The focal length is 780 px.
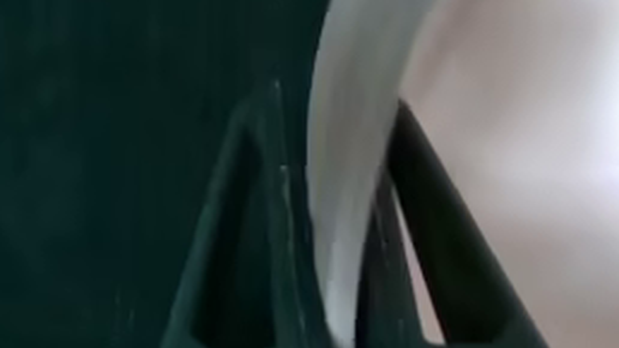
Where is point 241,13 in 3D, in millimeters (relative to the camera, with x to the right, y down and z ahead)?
(-13, -30, 144)

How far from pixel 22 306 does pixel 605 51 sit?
12.4 centimetres

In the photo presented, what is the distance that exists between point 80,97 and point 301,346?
8.4cm

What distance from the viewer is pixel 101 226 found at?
0.154 metres

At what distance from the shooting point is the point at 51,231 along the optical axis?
15.2cm

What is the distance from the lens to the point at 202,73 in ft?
0.480

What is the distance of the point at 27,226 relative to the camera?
0.497ft

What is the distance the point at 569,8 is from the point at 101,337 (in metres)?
0.112

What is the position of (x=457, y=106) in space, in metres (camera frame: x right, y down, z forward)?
(0.027, -0.012, 0.144)

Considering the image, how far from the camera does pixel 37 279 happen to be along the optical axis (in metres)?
0.155

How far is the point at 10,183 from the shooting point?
148mm

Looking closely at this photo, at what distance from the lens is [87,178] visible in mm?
150

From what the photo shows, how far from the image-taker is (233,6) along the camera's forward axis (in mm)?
143

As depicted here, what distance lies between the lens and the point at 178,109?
0.148m

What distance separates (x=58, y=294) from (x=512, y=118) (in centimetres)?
9.6

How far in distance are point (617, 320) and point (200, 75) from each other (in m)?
0.097

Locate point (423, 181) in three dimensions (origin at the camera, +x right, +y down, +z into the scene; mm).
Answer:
(15, 1, 107)

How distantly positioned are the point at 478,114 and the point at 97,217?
3.02 inches
